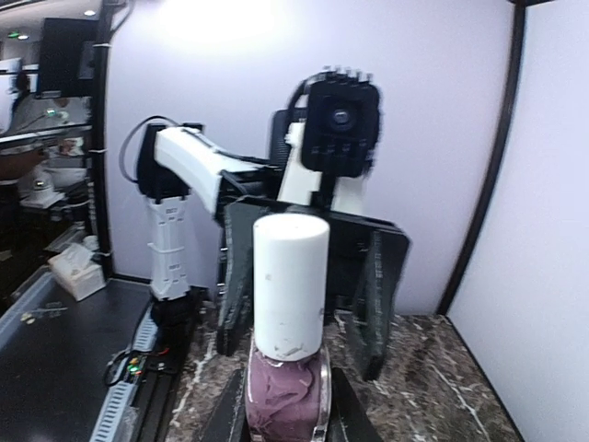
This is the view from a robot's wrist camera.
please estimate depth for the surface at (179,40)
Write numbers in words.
Twenty-four inches.
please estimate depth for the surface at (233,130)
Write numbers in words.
Twenty-seven inches.
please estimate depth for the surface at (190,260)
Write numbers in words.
Thirty-two inches.
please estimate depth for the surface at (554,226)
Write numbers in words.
Twenty inches.
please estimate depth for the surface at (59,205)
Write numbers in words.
Forty-two inches.
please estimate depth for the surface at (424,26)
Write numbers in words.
Twenty-four inches.
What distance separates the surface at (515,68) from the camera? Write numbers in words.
Twenty-four inches.
